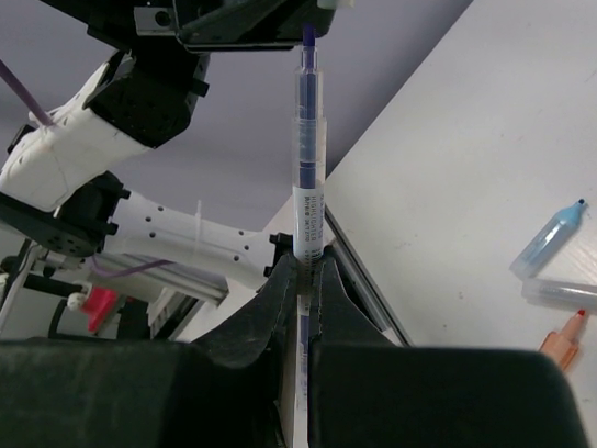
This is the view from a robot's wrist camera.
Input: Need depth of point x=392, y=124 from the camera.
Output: about 73.8 cm
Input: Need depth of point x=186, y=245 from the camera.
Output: about 51.4 cm
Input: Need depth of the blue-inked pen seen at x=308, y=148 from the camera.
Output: about 12.6 cm
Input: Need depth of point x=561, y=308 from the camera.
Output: about 40.4 cm
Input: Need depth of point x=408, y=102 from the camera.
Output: about 73.0 cm
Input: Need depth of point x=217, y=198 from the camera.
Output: about 84.5 cm
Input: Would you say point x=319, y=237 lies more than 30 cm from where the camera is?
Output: no
